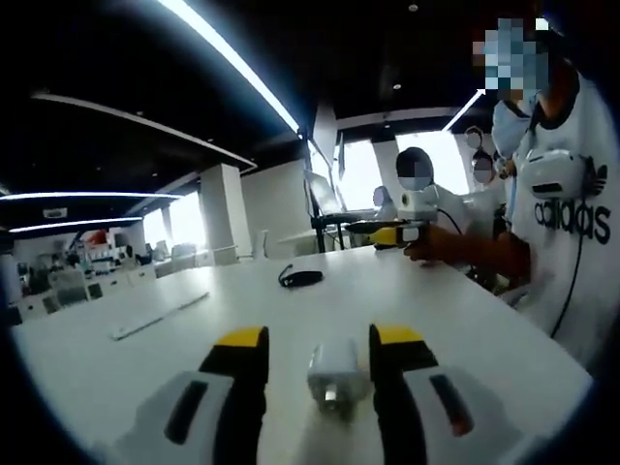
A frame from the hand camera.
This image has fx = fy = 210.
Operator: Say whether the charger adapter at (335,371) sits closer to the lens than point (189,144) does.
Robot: Yes
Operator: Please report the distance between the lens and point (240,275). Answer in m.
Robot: ~0.680 m
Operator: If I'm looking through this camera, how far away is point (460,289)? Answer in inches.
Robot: ~9.1 in
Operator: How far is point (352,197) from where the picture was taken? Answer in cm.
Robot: ~481.7 cm
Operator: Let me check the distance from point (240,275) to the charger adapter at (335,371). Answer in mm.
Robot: ~636 mm
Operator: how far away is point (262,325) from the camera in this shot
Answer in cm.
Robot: ~27.4 cm
